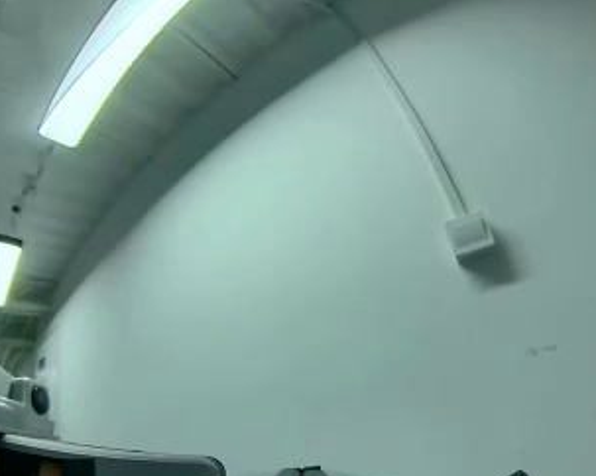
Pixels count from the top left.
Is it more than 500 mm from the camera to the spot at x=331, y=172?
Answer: Yes
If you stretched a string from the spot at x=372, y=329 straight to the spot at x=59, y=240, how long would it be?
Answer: 2462 mm
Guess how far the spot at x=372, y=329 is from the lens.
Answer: 665 mm
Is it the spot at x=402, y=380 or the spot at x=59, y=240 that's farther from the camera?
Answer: The spot at x=59, y=240
